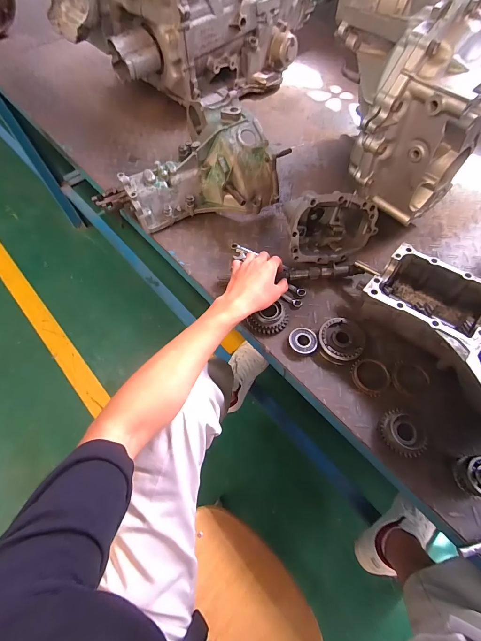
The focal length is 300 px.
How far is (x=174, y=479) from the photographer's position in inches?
16.64

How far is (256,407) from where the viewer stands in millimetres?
1066

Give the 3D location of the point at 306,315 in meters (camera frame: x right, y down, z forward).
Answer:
(0.124, -0.009, 0.565)

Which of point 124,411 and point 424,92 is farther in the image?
point 424,92

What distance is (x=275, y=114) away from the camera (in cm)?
82.7

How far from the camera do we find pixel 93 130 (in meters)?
0.78

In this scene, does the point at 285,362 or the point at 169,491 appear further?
the point at 285,362

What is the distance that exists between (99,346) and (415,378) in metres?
1.16

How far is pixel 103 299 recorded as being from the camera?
1249 millimetres

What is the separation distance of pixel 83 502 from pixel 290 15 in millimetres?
1159

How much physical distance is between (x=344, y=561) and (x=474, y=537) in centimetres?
66.4

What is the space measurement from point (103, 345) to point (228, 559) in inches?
37.18

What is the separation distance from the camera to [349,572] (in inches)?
34.90

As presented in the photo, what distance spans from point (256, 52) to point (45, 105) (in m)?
0.59

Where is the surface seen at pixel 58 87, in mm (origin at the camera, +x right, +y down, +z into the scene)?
(-522, -668, 861)

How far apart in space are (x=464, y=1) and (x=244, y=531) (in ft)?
3.02

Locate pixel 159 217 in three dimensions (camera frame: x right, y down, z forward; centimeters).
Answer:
(-16.9, -21.4, 62.3)

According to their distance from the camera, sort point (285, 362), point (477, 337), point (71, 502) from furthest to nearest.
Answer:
point (285, 362) → point (477, 337) → point (71, 502)

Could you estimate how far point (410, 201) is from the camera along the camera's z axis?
21.81 inches

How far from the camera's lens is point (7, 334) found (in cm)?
125.0

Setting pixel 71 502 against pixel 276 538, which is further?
pixel 276 538

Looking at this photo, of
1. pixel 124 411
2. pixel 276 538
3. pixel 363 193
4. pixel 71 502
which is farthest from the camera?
pixel 276 538

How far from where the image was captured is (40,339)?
1.23 m
